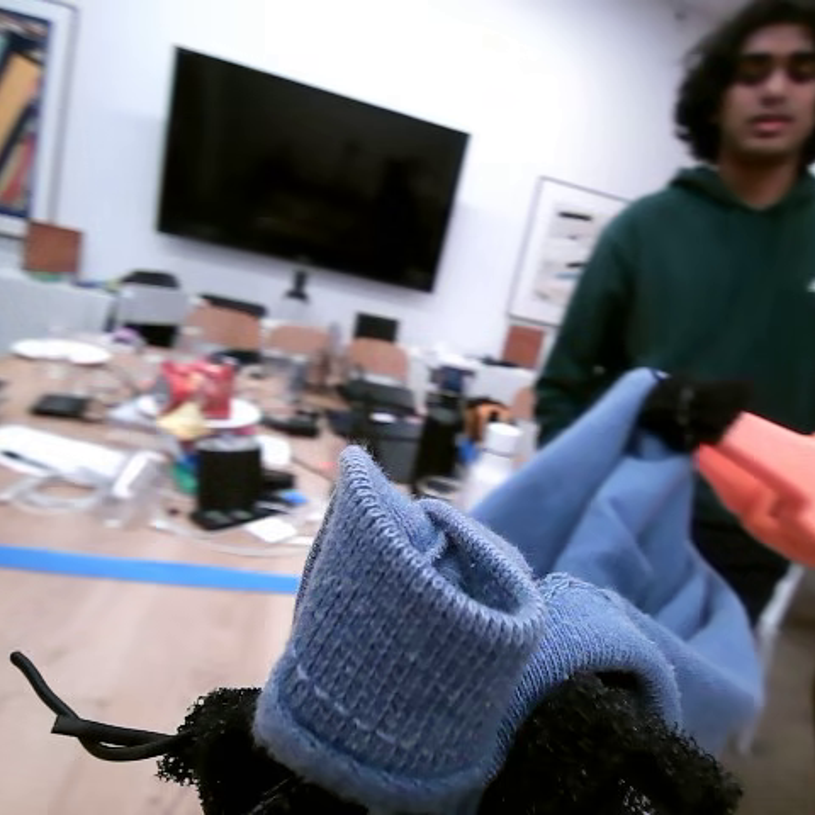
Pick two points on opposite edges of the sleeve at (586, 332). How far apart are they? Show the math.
True span: about 12.5 cm
Edges: (563, 323), (626, 349)
Span in pixels = sqrt((626 - 563)^2 + (349 - 323)^2) = 68 px
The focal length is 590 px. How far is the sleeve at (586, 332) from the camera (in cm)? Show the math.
Distance = focal length * true span / span in pixels = 590 * 12.5 / 68 = 108.5 cm
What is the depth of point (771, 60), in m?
0.867
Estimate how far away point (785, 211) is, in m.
0.954
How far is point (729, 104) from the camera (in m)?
0.928
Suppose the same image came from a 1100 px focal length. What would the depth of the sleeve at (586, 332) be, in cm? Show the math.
Distance = focal length * true span / span in pixels = 1100 * 12.5 / 68 = 202.2 cm
